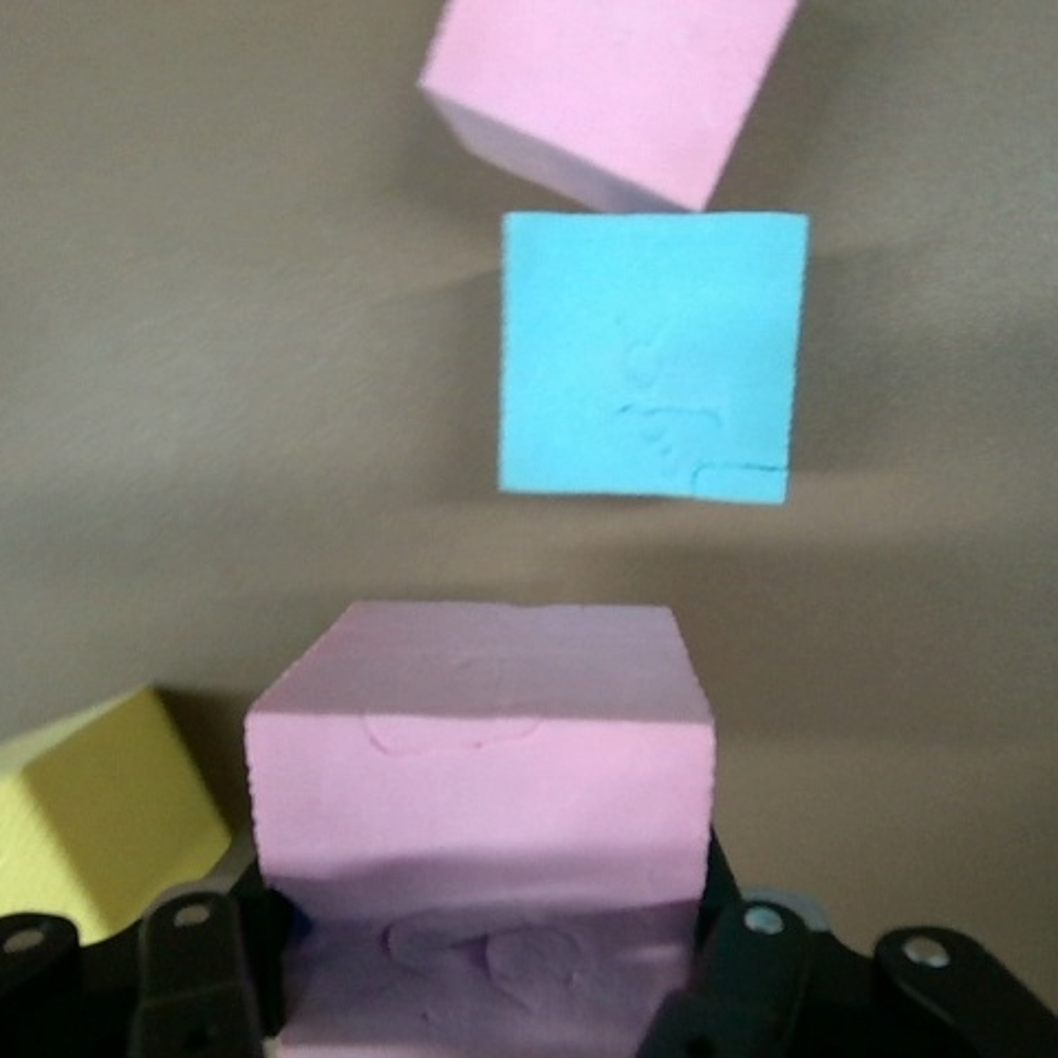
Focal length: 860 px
Looking at the picture, what's the actual width of the blue block located at (x=649, y=325)?
About 2.4 inches across.

The blue block located at (x=649, y=325) — depth?
Roughly 7.0 inches.

